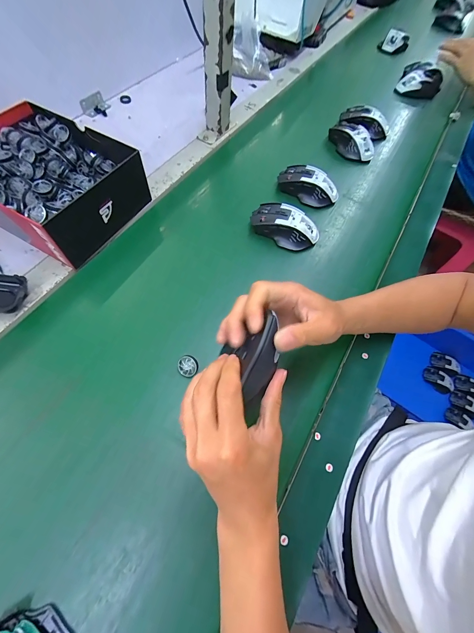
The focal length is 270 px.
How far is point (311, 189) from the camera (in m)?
0.483
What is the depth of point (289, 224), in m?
0.428
